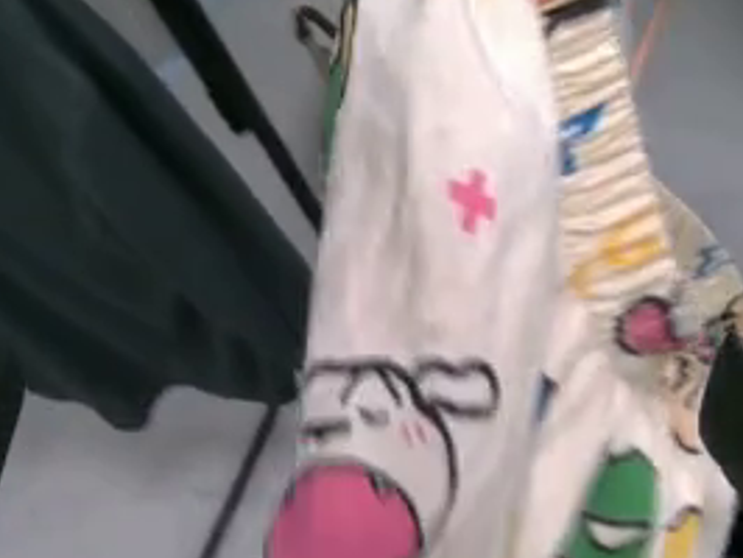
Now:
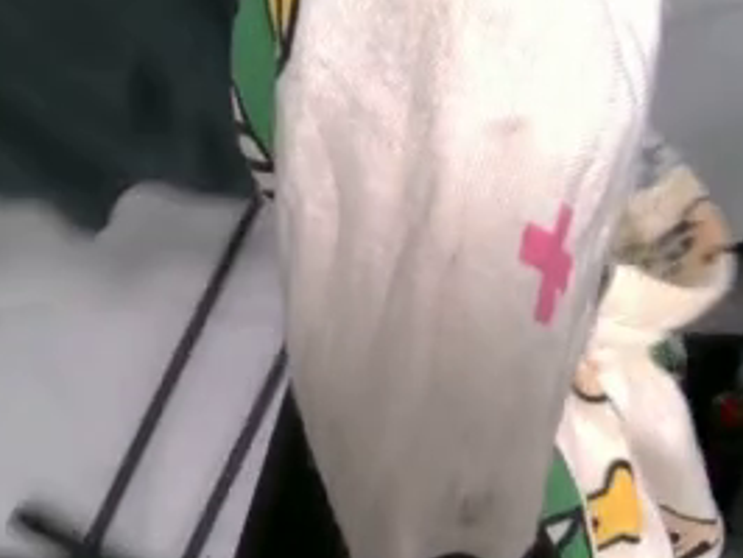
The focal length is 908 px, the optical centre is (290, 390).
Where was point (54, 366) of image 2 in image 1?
[91, 554]
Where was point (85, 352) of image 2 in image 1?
[121, 540]
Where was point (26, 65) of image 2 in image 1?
[80, 289]
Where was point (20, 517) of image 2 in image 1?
out of view
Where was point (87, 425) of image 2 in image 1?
out of view
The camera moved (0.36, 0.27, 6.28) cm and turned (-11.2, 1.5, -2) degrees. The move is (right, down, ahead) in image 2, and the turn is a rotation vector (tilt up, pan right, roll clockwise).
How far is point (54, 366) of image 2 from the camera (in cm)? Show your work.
In image 1: (91, 554)
Lens distortion: small
With the camera's turn undone = (91, 554) rotated by (11.2, -1.5, 2) degrees = (67, 368)
Parallax in x = 67 - 54 = 13 px
Pixels from centre = 67 - 290 = -223 px
Depth = (focal length × move right - pixels from centre × move ahead) / parallax = (908 × 0.36 - (-223) × 6.28) / 13 = (326.88 - (-1400.44)) / 13 = 1727.32 / 13 = 132.9 cm
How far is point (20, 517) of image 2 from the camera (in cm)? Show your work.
In image 1: out of view, so can't triangulate
Depth by eye ≈ 128.9 cm
